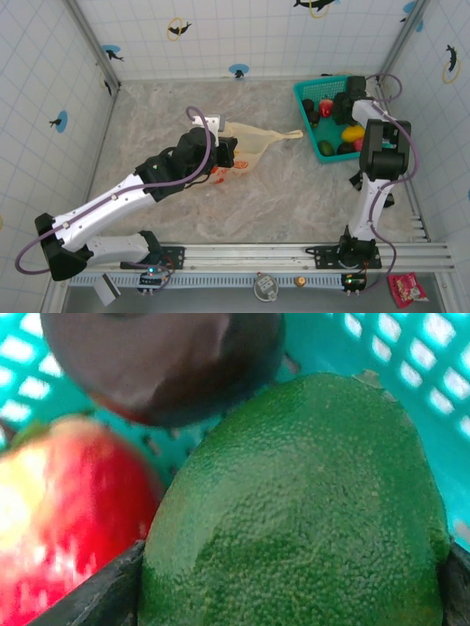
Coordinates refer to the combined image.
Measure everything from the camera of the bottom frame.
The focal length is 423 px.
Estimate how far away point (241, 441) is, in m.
0.079
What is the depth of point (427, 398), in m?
0.116
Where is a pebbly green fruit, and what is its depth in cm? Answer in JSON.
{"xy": [296, 527], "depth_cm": 7.0}
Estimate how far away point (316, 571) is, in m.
0.068
